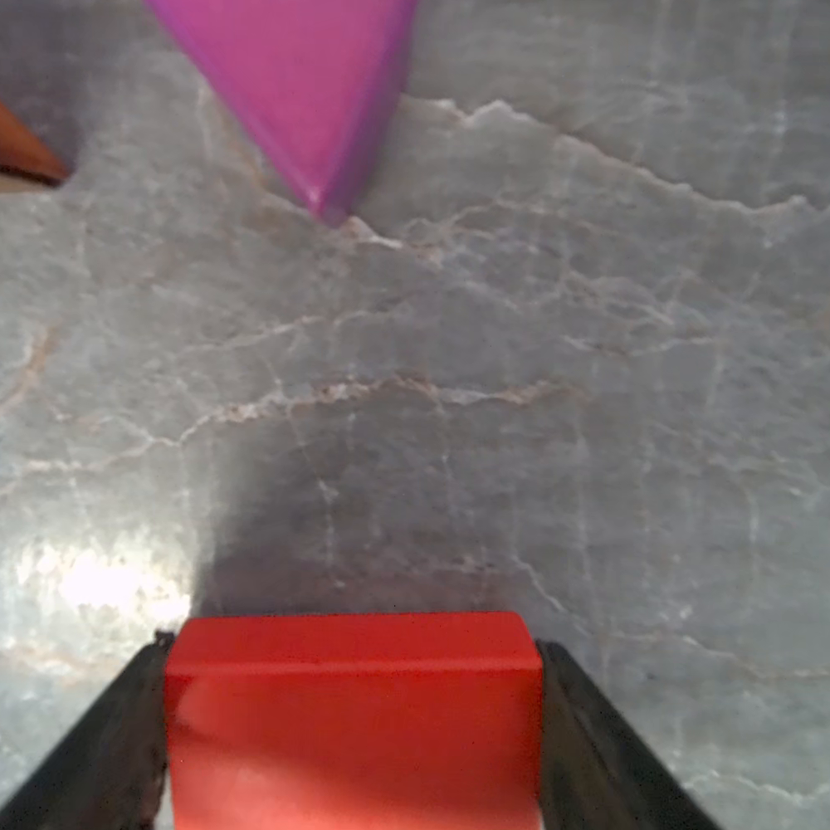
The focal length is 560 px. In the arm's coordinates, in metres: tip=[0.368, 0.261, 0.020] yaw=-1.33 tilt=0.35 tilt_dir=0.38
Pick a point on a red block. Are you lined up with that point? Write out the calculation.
Red block: pixel (349, 728)
Where the gripper would land: (344, 687)
Error right in the image ≈ 0.001 m
Error up in the image ≈ 0.000 m
Image right, in the arm's axes = (cos(yaw), sin(yaw)) = (cos(-1.33), sin(-1.33)) = (0.238, -0.971)
Image up, in the arm's axes = (-sin(yaw), cos(yaw)) = (0.971, 0.238)
Move = error right × image right + error up × image up = 0.001 × (0.238, -0.971) + 0.000 × (0.971, 0.238) = (0.000, -0.001) m
New position = tip + move = (0.368, 0.261) + (0.000, -0.001) = (0.368, 0.260) m
Length of the move = √(0.000² + (-0.001)²) = 0.001 m
Lined up (within 0.02 m)? 0.001 < 0.02, so yes
